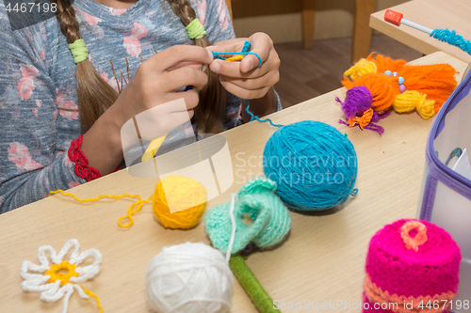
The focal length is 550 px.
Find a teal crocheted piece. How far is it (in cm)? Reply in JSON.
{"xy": [250, 218], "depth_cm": 52.0}
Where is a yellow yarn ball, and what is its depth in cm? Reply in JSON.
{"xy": [179, 202], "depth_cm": 52.5}
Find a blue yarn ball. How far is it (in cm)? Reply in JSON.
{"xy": [311, 165], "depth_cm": 51.3}
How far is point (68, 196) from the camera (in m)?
0.579
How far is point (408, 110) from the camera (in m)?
0.662
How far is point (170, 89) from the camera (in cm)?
60.5
